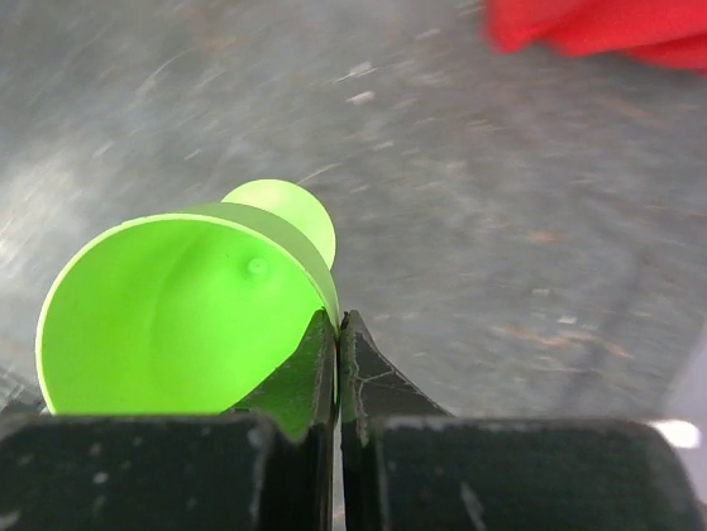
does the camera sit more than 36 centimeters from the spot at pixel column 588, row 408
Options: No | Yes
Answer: Yes
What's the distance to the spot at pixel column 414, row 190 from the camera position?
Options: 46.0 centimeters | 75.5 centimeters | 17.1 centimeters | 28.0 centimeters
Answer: 46.0 centimeters
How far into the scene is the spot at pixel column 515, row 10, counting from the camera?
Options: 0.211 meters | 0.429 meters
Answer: 0.429 meters
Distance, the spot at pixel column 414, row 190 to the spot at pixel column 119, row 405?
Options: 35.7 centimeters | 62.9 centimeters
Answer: 35.7 centimeters
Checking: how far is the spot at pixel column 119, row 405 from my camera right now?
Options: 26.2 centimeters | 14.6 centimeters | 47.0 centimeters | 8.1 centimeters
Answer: 14.6 centimeters
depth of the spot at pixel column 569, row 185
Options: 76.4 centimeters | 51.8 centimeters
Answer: 51.8 centimeters
